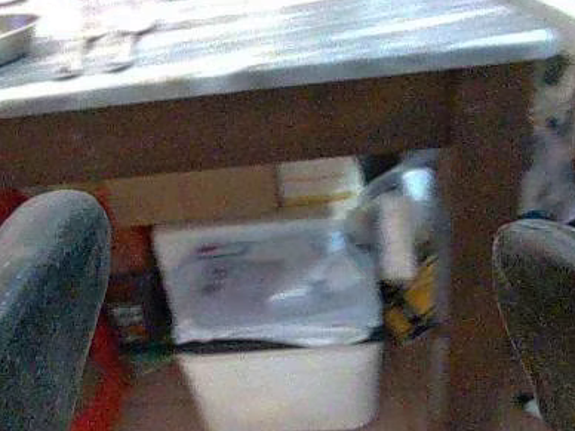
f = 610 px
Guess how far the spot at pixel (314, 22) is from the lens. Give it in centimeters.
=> roughly 55.0 cm
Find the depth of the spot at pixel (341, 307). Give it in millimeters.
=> roughly 907 mm
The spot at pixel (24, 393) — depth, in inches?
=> roughly 2.7 in
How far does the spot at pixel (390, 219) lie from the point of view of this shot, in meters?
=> roughly 0.967 m
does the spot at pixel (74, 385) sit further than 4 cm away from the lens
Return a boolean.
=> true
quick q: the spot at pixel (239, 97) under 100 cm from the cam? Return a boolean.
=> true
